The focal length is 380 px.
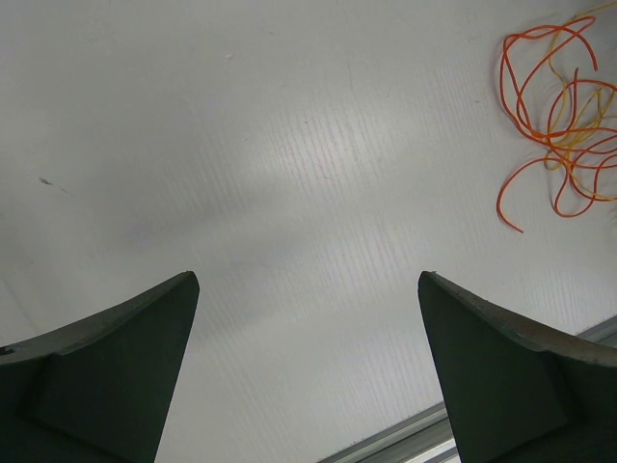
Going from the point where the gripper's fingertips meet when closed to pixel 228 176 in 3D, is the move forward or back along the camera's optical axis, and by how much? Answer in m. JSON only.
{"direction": "forward", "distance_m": 0.097}

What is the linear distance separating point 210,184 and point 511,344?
20.5cm

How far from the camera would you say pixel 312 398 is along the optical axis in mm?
292

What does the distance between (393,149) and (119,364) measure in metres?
0.225

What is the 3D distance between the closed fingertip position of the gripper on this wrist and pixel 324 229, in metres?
0.120

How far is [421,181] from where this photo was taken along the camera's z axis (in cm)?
27.0

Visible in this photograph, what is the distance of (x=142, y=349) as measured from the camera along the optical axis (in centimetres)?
10.3

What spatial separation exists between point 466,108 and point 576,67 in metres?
0.098

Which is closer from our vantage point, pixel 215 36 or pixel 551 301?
pixel 215 36

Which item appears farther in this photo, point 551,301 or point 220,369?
point 551,301

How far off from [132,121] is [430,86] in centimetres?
19.9

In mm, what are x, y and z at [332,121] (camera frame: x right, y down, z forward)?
(24, -81, 250)

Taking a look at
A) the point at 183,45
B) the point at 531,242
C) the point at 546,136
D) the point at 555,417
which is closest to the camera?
the point at 555,417

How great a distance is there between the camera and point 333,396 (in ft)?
0.968

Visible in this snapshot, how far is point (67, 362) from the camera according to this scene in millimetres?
73

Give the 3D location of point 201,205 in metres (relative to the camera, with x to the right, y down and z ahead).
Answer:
(-0.063, -0.024, 0.247)

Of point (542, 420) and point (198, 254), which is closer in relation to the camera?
point (542, 420)

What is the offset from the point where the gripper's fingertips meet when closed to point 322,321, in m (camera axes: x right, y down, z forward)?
(0.021, 0.043, 0.130)

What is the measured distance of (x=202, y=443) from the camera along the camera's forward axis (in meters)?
0.283

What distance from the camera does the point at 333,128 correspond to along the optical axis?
0.251 meters

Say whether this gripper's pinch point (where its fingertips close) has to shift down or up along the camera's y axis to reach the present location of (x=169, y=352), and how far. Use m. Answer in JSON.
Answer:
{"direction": "down", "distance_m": 0.019}

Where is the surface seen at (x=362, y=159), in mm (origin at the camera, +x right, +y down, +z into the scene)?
(45, -57, 259)

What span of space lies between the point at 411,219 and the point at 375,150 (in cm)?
5.8

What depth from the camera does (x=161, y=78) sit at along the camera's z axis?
0.228 meters

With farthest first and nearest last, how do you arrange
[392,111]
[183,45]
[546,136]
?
[546,136] → [392,111] → [183,45]

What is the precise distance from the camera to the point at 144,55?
0.224m
